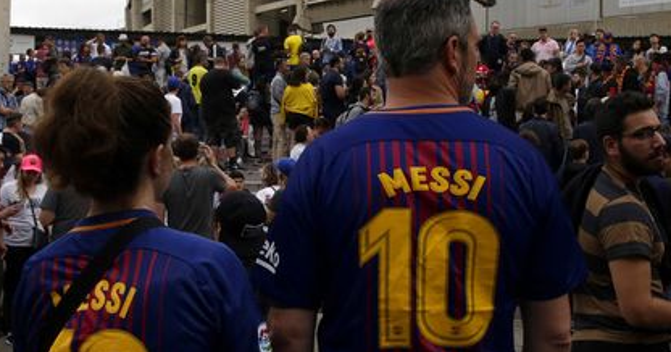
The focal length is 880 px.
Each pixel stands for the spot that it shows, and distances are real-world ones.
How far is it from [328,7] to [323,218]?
1419 inches

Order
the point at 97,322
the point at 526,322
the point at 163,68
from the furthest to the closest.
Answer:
the point at 163,68, the point at 526,322, the point at 97,322

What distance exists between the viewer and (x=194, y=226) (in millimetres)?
6437

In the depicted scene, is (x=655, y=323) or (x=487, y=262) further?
(x=655, y=323)

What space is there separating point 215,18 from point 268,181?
37.3 m

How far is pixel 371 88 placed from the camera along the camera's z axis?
43.6 ft

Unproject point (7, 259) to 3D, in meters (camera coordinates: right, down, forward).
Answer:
(-3.15, 0.80, 8.39)

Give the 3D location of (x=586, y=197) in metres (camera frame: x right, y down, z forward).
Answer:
(1.06, 0.09, 3.76)

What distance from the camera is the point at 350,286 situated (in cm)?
215

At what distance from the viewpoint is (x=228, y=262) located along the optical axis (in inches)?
77.9

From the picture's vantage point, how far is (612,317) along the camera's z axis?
3.59 meters

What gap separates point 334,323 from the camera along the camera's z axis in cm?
219

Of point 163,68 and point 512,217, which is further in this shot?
point 163,68

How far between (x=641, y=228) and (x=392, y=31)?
1647 mm

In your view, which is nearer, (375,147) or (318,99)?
(375,147)

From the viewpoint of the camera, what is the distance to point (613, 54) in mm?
18469

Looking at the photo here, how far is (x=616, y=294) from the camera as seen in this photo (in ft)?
11.3

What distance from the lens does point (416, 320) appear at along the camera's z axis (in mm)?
2121

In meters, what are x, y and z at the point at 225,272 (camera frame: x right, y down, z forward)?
(-0.24, 0.21, 1.95)

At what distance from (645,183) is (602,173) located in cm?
35

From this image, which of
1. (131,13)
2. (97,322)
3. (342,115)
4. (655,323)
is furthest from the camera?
(131,13)

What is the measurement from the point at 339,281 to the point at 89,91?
749 mm

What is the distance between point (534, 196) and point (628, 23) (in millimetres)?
28024
